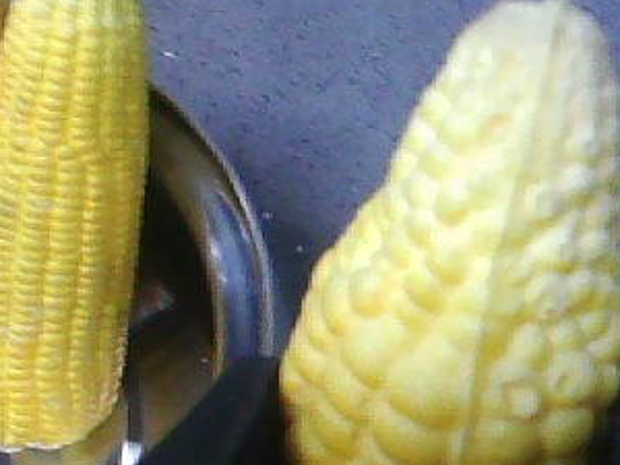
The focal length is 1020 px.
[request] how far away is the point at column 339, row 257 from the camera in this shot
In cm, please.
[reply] Maybe 12 cm.
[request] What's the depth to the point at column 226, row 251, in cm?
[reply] The camera is 32 cm from the point at column 226, row 251.
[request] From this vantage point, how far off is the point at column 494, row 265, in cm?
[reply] Roughly 10 cm from the viewpoint.
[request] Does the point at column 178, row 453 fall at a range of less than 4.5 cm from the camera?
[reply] no
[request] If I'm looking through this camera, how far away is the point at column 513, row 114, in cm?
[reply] It's about 10 cm away.
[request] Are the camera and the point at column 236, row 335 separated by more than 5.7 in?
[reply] yes
